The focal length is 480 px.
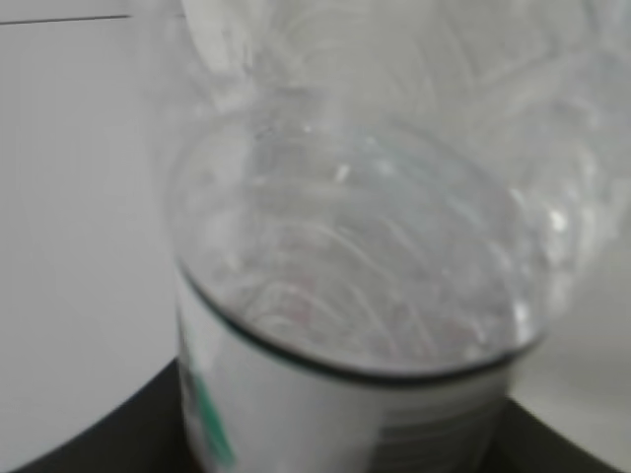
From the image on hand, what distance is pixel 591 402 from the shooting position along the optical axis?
20.5cm

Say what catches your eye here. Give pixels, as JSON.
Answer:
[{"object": "clear ribbed bottle", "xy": [365, 256]}]
